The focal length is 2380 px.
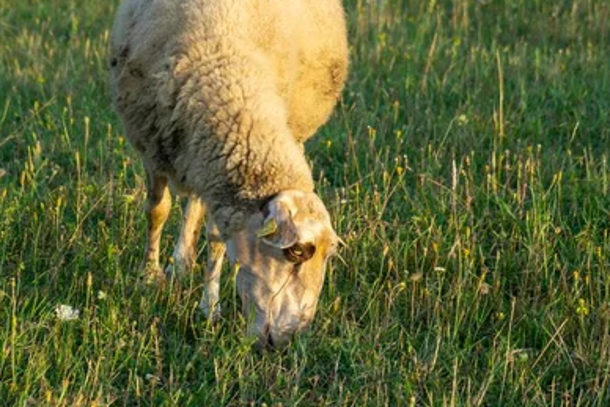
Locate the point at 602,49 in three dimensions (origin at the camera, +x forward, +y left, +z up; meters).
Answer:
(14.99, -1.88, 0.97)

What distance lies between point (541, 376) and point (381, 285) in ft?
4.61

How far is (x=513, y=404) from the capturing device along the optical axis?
305 inches

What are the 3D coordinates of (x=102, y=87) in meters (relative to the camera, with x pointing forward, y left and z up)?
(13.44, 1.14, 0.66)

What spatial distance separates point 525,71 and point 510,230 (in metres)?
3.94

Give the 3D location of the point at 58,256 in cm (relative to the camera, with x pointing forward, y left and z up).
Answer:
(943, 97, -21)

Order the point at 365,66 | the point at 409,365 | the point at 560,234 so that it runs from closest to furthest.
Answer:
1. the point at 409,365
2. the point at 560,234
3. the point at 365,66

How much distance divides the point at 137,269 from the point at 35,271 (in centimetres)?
49

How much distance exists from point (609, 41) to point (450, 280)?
6636mm

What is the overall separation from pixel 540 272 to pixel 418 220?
835 millimetres

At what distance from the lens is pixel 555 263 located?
9.37 metres

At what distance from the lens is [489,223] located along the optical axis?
10241 millimetres

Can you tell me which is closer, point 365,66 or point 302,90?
point 302,90

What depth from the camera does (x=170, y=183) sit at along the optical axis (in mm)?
9672

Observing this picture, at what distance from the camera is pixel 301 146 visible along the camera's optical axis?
9.49 m

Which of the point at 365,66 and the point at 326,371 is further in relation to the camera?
the point at 365,66

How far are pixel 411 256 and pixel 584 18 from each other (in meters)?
7.06

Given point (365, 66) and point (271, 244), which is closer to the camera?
point (271, 244)

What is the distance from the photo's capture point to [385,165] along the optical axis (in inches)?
443

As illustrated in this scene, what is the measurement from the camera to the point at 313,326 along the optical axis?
8.64 m

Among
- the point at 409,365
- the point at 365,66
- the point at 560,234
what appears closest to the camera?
the point at 409,365

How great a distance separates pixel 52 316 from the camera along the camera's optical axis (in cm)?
835

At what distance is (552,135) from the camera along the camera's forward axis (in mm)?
12544
